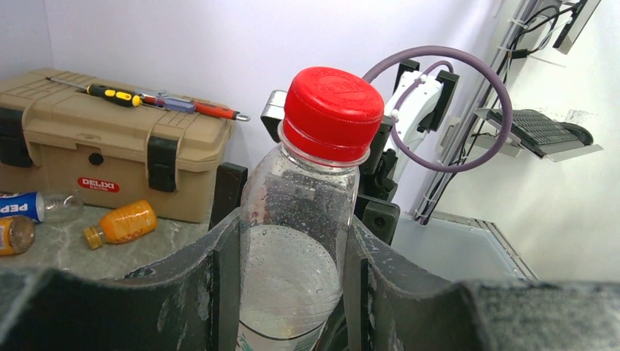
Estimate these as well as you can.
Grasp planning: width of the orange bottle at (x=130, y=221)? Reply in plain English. Approximately 2.5 inches.
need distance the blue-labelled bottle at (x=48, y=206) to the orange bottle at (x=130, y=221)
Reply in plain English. About 6.7 inches apart.
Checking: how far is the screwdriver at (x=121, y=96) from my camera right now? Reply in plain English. Estimated at 23.5 inches.
